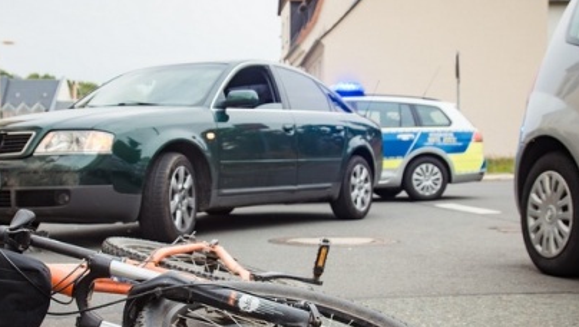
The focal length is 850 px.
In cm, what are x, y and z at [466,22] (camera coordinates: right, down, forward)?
(673, -536, 3279)

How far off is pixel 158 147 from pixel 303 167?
7.85ft

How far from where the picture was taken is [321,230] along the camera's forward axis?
28.8ft

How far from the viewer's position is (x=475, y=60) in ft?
107

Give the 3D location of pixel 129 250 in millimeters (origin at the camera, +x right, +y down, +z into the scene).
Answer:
(-662, 359, 3471)

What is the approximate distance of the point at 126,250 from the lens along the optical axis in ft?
11.3

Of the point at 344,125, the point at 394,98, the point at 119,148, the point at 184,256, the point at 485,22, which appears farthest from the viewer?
the point at 485,22

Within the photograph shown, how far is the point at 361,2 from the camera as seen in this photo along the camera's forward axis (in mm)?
33522

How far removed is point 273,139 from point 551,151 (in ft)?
11.4

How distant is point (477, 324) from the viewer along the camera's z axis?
4005mm

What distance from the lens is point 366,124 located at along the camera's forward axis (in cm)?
1028

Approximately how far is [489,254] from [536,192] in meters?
1.20

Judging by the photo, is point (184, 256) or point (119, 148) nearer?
point (184, 256)

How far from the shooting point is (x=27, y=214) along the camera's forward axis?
2647 millimetres

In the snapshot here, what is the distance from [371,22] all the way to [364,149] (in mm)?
24116

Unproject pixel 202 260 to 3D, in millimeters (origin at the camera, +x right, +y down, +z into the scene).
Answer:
(-336, 375, 3253)

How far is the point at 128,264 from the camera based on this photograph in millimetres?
2539

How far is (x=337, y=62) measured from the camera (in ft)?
111

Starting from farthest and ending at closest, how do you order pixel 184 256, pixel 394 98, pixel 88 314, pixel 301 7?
pixel 301 7 > pixel 394 98 > pixel 184 256 > pixel 88 314

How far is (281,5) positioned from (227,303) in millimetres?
50574

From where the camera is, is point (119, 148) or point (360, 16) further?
point (360, 16)

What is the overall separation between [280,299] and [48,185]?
14.1 ft

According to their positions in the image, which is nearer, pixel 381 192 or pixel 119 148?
pixel 119 148
